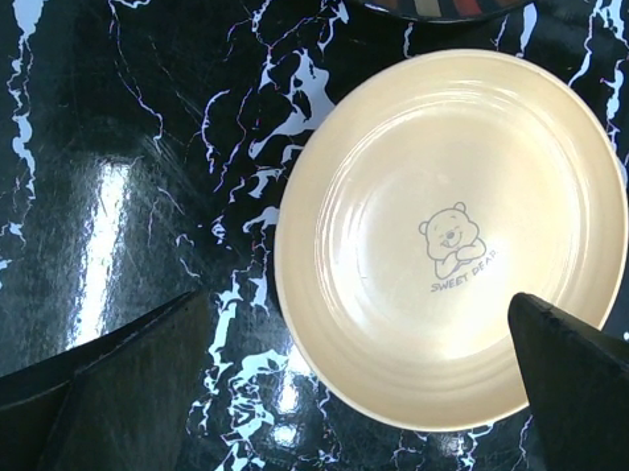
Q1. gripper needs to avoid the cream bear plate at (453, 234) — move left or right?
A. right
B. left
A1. B

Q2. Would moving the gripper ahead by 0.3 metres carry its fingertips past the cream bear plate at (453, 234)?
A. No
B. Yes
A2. B

